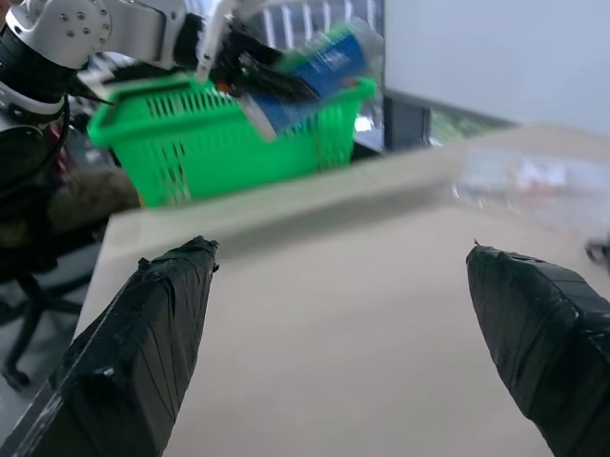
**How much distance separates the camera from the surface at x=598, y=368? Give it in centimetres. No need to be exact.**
Approximately 6cm.

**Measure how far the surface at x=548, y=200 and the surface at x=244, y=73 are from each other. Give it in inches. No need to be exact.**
Just about 14in.

